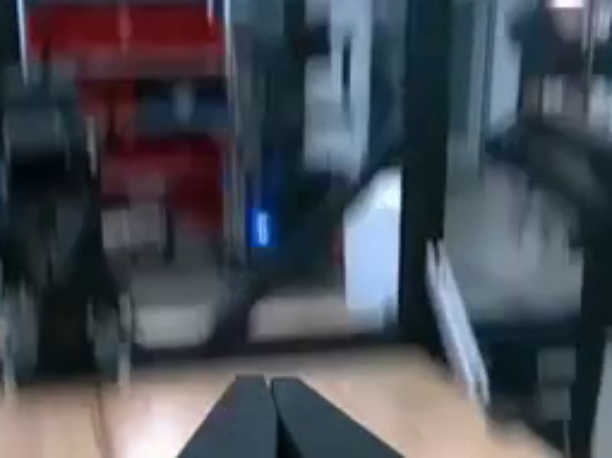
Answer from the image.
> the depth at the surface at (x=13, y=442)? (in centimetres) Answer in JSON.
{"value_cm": 59.2}
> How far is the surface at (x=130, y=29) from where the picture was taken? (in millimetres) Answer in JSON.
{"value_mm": 4417}
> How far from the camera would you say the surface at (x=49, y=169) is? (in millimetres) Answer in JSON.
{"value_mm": 556}
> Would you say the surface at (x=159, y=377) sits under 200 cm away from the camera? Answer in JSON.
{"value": true}
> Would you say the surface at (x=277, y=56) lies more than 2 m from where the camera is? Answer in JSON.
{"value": true}
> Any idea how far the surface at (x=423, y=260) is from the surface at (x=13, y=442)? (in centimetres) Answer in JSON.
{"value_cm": 43.9}
